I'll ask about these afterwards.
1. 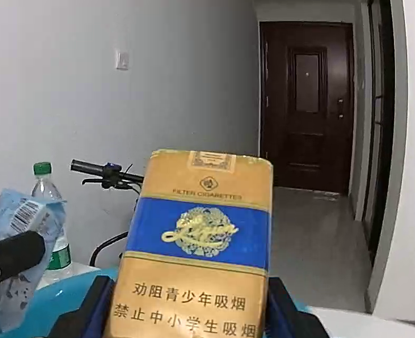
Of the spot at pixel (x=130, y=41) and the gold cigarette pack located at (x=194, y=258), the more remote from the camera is the spot at pixel (x=130, y=41).
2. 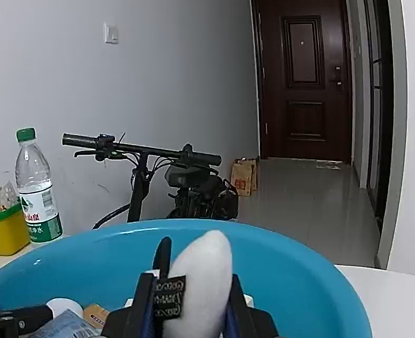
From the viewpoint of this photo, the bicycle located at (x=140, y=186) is 3.0 feet away.
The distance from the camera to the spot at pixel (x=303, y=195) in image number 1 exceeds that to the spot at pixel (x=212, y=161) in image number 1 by 12.1 feet.
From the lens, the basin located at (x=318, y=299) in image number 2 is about 0.7 feet away.
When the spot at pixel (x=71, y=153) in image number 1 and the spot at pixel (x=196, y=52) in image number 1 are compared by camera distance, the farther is the spot at pixel (x=196, y=52) in image number 1.
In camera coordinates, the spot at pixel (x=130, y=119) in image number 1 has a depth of 4.6 feet.
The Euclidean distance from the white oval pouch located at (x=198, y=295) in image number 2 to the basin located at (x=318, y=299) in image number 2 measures 0.6 feet.
